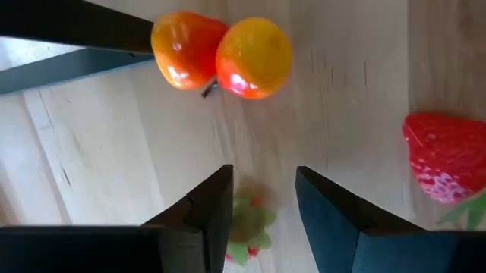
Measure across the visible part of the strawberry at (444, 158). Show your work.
Actual size ≈ 3.2 cm
Opposite edges: (444, 116), (444, 202)
Size in the image = 202 − 116 = 86 px
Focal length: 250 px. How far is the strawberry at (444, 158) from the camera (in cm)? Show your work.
Distance = focal length × actual size / size in the image = 250 × 3.2 / 86 = 9.3 cm
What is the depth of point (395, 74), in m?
0.101
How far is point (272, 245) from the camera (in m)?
0.140
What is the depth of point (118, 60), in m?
0.134
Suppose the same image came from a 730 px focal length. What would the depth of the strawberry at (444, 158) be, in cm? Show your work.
Distance = focal length × actual size / size in the image = 730 × 3.2 / 86 = 27.2 cm
